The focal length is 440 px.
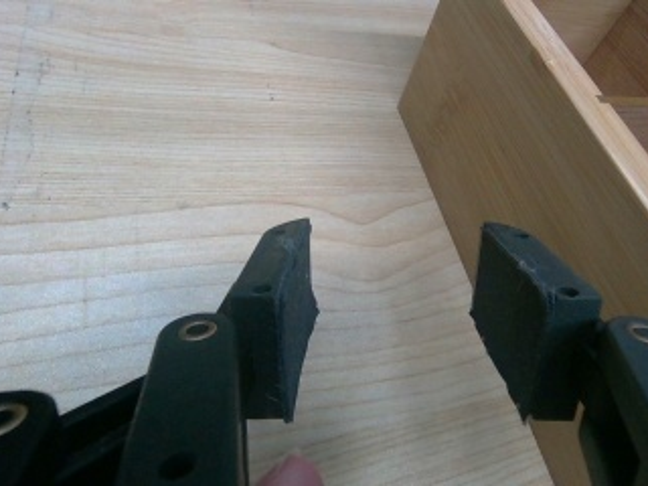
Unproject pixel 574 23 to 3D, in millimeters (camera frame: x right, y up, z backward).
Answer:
(102, 90, -172)

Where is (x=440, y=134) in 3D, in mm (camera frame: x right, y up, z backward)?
(47, 44, -175)

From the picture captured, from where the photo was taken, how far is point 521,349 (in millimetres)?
80

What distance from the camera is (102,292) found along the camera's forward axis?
0.458ft

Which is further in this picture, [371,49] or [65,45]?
[371,49]

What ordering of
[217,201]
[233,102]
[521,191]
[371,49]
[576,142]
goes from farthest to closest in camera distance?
[371,49] → [233,102] → [217,201] → [521,191] → [576,142]

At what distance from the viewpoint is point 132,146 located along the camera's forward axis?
17.1 cm

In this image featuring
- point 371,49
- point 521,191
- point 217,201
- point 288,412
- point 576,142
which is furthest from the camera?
point 371,49

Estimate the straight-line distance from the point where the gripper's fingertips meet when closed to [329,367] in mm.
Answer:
44

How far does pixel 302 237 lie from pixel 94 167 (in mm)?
103

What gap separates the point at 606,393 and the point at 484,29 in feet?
0.40

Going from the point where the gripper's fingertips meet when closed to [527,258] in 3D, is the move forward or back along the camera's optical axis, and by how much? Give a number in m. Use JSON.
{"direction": "back", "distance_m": 0.030}

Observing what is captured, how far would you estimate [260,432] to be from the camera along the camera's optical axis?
12.6 centimetres

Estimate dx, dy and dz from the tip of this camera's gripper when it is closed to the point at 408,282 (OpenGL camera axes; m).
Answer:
(0.013, -0.007, -0.047)

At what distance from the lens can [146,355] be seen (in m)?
0.13

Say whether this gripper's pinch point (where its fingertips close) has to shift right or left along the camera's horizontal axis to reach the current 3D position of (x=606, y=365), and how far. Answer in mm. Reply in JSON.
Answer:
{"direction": "right", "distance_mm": 26}

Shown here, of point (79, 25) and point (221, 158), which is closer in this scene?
point (221, 158)

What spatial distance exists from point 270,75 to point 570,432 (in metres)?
0.18

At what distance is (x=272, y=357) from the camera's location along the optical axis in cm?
7.9

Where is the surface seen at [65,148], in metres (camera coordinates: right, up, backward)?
(-0.093, 0.034, -0.165)

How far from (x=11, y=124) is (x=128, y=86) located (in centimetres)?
4.4

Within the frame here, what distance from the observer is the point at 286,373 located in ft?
0.27

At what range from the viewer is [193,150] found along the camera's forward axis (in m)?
0.17

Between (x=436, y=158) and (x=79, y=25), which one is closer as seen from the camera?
(x=436, y=158)

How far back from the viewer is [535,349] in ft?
0.25

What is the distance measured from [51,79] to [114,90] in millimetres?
23

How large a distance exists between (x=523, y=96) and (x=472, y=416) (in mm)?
101
